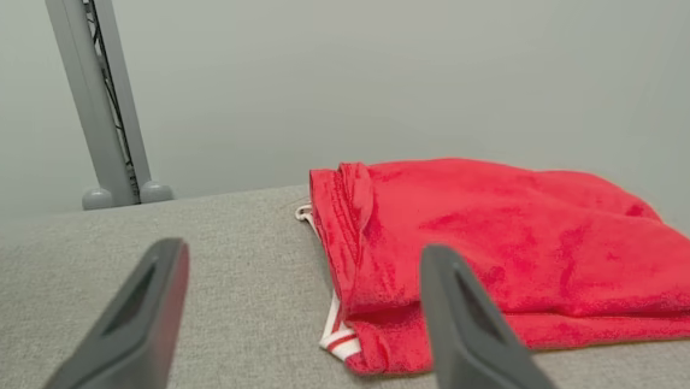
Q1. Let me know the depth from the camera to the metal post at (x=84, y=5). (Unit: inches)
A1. approx. 24.2 in

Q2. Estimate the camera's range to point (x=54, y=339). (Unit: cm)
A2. approx. 28.3 cm

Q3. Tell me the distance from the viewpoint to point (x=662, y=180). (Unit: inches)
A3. approx. 32.1 in

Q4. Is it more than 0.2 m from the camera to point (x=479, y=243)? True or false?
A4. true

